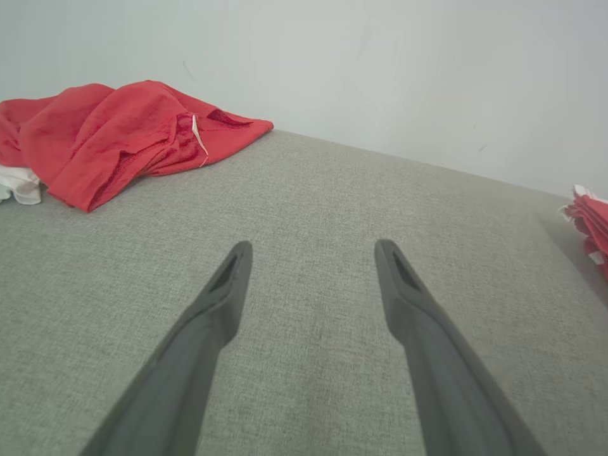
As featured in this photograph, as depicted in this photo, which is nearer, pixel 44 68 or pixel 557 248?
pixel 557 248

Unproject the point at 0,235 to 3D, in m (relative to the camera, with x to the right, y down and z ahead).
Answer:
(-0.221, 0.005, 0.213)

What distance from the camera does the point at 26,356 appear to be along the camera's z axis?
153 mm

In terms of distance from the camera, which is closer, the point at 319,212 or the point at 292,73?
the point at 319,212

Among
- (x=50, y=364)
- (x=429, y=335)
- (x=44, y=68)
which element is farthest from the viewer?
(x=44, y=68)

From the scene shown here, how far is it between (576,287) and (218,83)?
0.62 m

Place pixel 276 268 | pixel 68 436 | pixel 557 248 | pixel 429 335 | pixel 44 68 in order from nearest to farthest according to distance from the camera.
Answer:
1. pixel 429 335
2. pixel 68 436
3. pixel 276 268
4. pixel 557 248
5. pixel 44 68

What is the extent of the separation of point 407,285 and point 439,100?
56.0cm

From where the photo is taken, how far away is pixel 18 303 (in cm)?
17.5

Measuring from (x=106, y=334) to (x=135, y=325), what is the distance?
0.050 ft

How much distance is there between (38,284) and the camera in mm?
186

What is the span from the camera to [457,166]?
59.8 cm

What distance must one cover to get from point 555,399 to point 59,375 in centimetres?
27.9

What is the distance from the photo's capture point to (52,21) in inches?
22.53

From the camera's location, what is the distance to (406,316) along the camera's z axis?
0.269 ft

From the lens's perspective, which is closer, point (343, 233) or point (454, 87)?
point (343, 233)

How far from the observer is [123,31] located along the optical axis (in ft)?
1.85

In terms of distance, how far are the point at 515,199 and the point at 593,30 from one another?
35.4 cm

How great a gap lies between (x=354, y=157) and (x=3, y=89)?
811 millimetres

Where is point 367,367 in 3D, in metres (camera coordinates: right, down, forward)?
(0.036, 0.081, 0.171)

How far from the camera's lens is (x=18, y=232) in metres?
0.22

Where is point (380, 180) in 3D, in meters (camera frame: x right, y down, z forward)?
(0.086, -0.053, 0.343)

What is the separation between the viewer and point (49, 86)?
2.098ft
